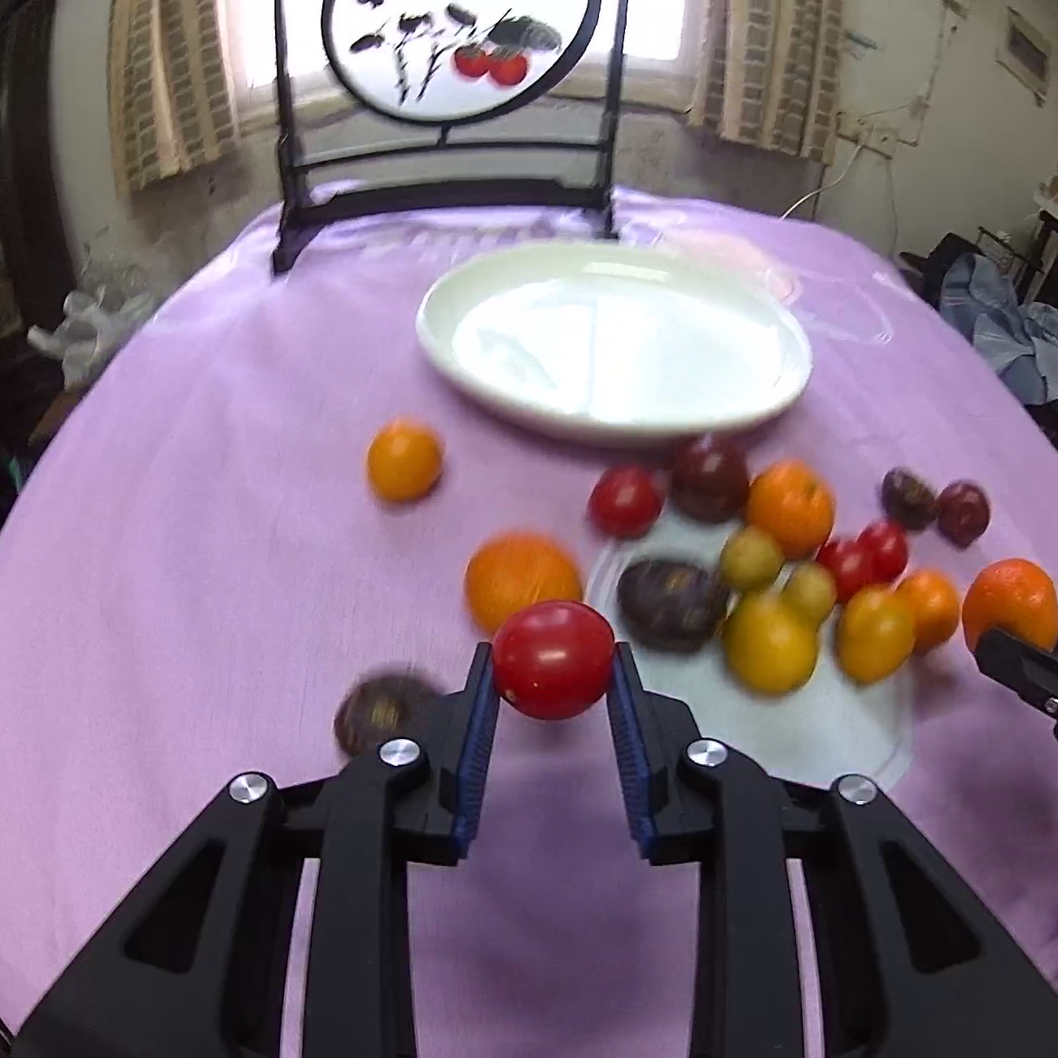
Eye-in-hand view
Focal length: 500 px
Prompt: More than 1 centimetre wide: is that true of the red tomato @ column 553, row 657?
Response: yes

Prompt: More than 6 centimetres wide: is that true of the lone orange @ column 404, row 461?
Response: no

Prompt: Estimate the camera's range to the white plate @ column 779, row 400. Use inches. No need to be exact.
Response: 9 inches

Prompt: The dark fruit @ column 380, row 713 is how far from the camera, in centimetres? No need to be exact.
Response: 15 centimetres

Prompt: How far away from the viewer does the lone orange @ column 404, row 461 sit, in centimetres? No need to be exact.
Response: 22 centimetres

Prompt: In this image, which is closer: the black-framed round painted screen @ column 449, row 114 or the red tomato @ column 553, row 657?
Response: the red tomato

